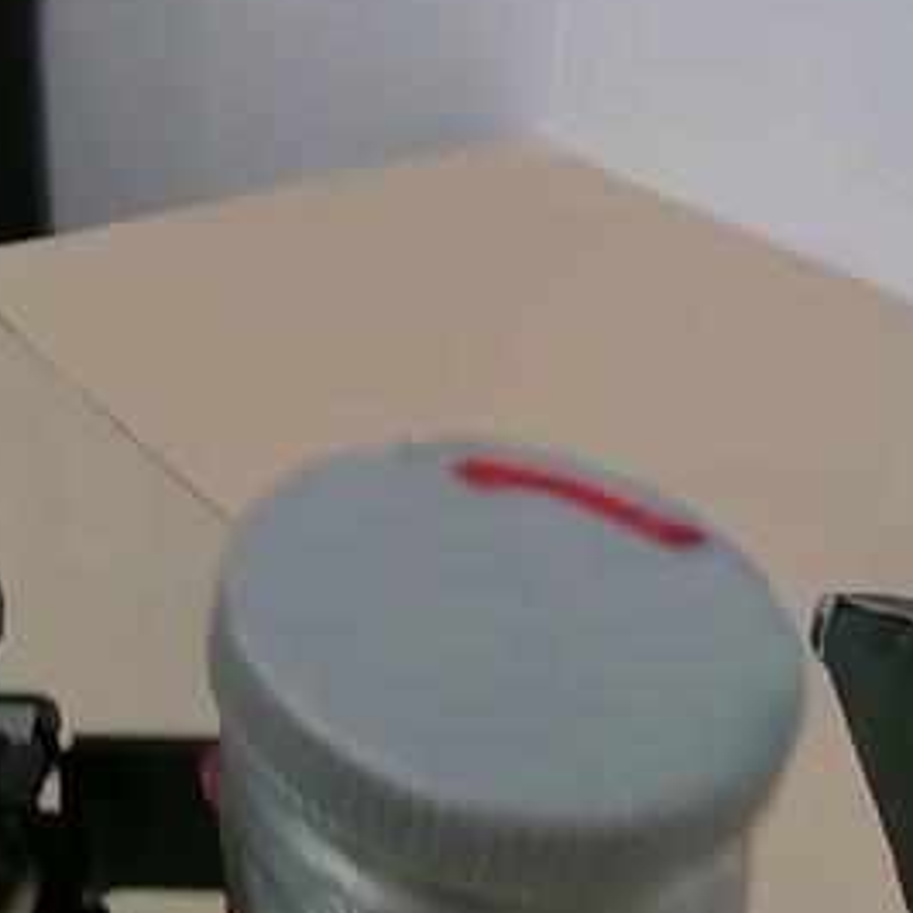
Q1. check: width of the grey lid < 50 millimetres? (Y/N)
A1. Y.

